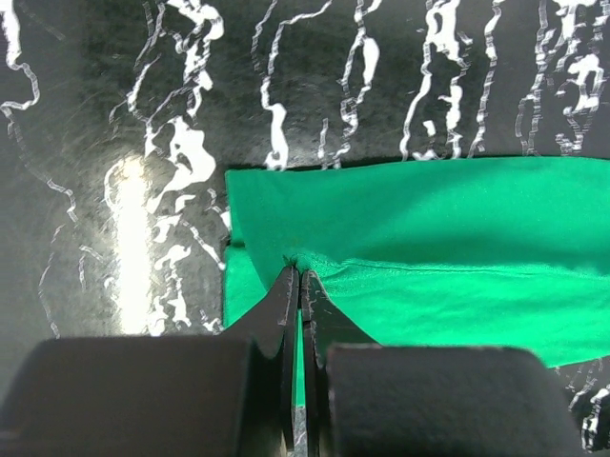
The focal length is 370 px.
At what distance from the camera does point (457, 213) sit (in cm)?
28.0

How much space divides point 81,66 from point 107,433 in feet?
0.749

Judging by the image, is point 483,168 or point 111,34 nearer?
point 111,34

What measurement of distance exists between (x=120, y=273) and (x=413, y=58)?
0.237 m

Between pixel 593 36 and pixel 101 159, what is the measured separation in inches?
14.09

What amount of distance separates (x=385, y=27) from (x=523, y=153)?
14.8cm

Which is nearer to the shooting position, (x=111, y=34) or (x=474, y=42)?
(x=111, y=34)

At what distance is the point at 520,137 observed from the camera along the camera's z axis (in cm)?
28.4

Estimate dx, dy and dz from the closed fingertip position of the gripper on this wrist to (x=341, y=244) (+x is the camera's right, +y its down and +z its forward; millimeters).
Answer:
(26, -11, 109)

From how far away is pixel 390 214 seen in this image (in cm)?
26.4

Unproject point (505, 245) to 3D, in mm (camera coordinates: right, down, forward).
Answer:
(161, 11, 299)

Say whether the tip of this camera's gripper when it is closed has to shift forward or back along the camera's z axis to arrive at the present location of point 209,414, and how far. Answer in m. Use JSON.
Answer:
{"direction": "back", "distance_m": 0.110}

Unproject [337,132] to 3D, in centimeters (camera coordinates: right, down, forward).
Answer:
(2.1, -6.6, 24.6)

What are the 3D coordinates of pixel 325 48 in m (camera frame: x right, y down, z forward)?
(0.012, -0.115, 0.231)

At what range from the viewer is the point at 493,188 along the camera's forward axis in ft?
0.926

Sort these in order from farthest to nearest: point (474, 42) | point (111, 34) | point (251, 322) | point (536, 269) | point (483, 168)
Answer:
point (536, 269) → point (483, 168) → point (474, 42) → point (111, 34) → point (251, 322)

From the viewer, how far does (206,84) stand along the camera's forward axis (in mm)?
218

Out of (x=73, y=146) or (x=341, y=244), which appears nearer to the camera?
(x=73, y=146)

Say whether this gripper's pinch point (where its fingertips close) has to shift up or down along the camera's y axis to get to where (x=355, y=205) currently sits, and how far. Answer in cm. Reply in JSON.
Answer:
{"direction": "up", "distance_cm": 3.8}

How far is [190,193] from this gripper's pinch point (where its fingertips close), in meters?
0.117

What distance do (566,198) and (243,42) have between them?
278 millimetres

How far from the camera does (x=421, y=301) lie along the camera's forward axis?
296mm

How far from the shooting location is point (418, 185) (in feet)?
0.875

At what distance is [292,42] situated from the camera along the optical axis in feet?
0.737

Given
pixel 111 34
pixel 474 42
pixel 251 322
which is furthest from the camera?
pixel 474 42

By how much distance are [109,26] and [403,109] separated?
18.4 cm

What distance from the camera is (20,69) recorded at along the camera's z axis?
19.4 cm
